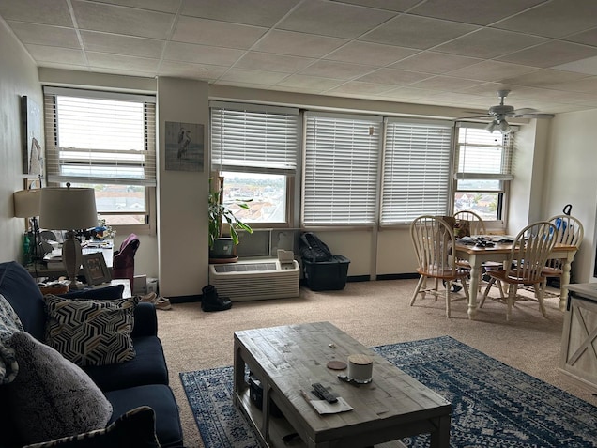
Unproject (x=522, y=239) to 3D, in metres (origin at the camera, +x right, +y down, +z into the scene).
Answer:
(2.19, 0.16, 4.34)

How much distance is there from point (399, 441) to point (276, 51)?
113 inches

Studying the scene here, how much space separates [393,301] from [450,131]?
2.70m

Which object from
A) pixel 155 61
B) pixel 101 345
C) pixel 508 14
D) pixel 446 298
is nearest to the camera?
pixel 101 345

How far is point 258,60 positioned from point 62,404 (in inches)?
125

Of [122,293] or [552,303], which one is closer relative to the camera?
[122,293]

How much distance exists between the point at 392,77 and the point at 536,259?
2292 mm

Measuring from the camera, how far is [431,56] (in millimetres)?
3549

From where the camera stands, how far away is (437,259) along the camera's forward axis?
15.1 ft

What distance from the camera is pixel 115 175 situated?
4863mm

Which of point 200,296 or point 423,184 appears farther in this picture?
point 423,184

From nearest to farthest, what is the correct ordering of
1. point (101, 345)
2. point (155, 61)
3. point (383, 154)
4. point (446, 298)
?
point (101, 345), point (155, 61), point (446, 298), point (383, 154)

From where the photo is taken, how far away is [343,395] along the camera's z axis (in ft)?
6.20

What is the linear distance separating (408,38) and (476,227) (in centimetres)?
384

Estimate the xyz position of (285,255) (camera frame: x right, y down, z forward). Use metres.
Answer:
(-0.15, 0.38, 5.23)

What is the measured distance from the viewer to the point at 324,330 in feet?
8.80

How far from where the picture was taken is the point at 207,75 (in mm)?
4418

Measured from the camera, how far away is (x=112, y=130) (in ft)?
15.9

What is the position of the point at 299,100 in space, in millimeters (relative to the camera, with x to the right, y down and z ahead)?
(17, -1472, 5277)

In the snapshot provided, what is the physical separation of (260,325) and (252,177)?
202 centimetres

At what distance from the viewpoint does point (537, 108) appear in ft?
19.0

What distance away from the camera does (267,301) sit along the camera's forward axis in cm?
493

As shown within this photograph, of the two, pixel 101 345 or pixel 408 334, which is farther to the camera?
pixel 408 334
